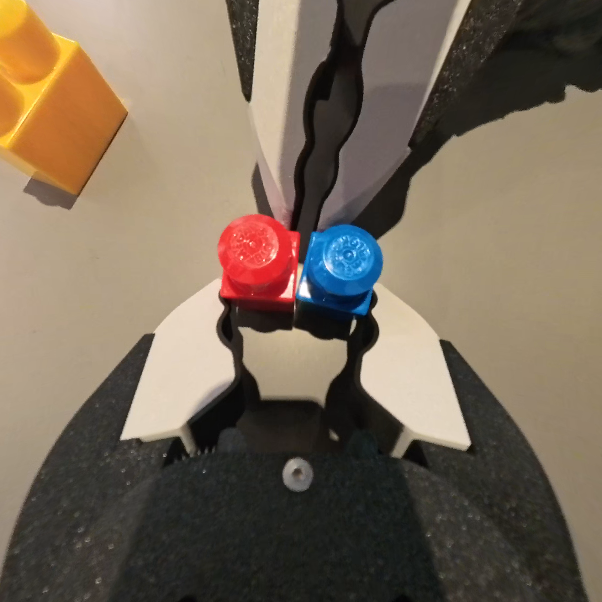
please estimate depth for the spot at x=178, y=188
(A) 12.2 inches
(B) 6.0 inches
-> B
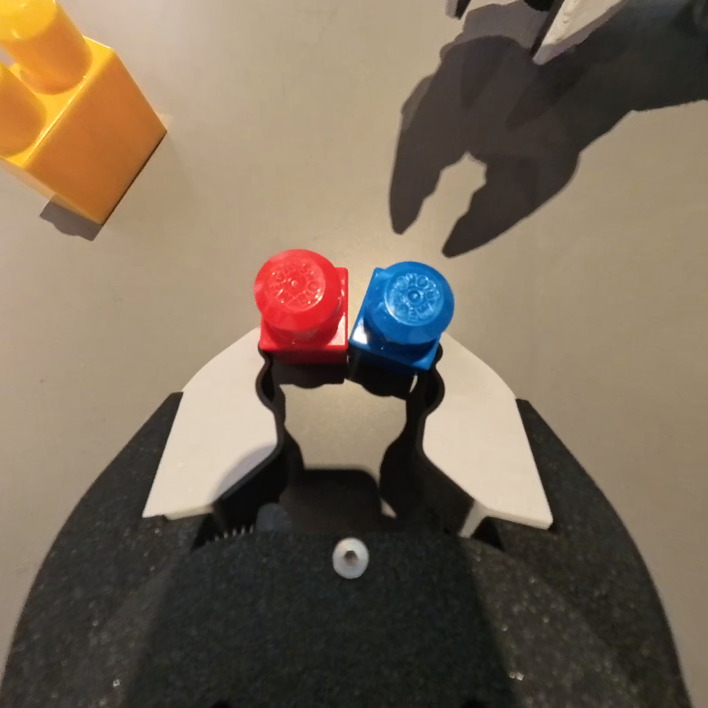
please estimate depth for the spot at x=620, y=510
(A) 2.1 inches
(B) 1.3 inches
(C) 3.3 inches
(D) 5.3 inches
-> D
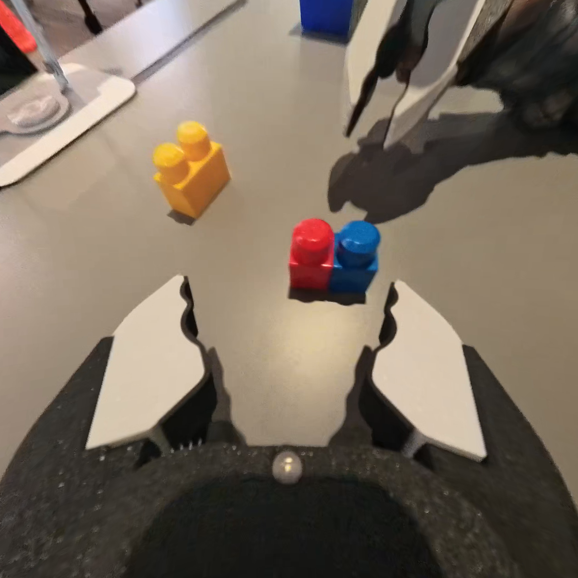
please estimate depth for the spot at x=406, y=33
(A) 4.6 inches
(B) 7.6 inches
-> B
